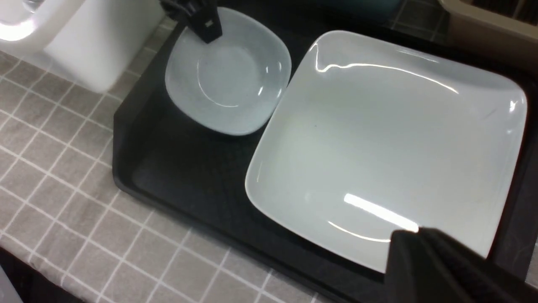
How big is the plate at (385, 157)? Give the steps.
Physical size: about 24.7 cm
Opposite edges: (269, 123), (507, 193)
Size in pixels = sqrt((507 - 269)^2 + (193 - 123)^2) = 248 px
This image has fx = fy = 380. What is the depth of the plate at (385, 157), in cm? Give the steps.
Depth = focal length * physical size / size in pixels = 380 * 24.7 / 248 = 37.8 cm
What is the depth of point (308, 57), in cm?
44.2
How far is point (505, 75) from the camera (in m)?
0.419
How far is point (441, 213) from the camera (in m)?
0.375
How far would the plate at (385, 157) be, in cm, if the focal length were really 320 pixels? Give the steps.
Depth = focal length * physical size / size in pixels = 320 * 24.7 / 248 = 31.9 cm
